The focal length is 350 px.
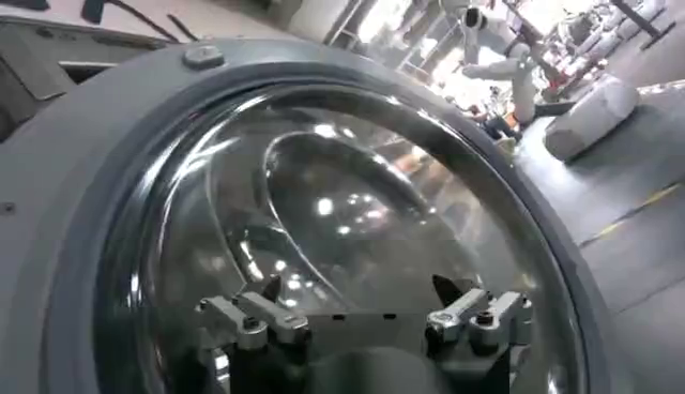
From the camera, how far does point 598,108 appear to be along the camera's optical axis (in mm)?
2315

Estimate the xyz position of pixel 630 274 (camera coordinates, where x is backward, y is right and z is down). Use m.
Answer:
(-0.987, 0.810, 0.206)

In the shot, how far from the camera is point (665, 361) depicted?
69.7 cm

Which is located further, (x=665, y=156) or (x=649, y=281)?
(x=665, y=156)

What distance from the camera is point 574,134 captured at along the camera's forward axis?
2419 mm

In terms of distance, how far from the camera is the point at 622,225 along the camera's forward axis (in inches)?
48.95

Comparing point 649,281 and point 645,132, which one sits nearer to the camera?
point 649,281

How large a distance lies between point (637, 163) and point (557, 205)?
18.44 inches

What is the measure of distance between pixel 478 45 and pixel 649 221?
191.8 cm

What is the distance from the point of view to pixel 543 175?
113.60 inches

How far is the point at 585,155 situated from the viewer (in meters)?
2.361

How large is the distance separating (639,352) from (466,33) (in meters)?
2.388

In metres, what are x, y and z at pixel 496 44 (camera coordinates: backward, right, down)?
(-2.603, 1.131, -1.165)

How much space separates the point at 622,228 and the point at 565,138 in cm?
148.3

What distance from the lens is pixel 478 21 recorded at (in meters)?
2.502

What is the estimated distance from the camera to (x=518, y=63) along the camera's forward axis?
2.422 m
